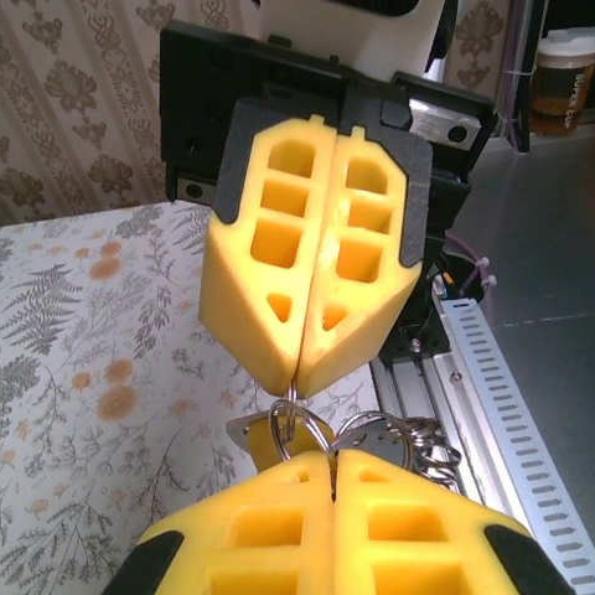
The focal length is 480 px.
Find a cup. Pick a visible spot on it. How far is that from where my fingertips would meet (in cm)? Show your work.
Where the fingertips would meet: pixel (333, 475), depth ≈ 9.4 cm
Cup: pixel (567, 76), depth ≈ 68.2 cm
Forward = object depth − fingertip depth = 68.2 − 9.4 = 58.8 cm
Right of the fingertips ≈ 34.5 cm
Down from the fingertips ≈ -35.1 cm
Total distance = √(forward² + right² + down²) = √(58.8² + 34.5² + (-35.1)²) = 76.7 cm
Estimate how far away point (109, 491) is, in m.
0.418
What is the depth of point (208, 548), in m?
0.061
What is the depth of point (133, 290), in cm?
59.4
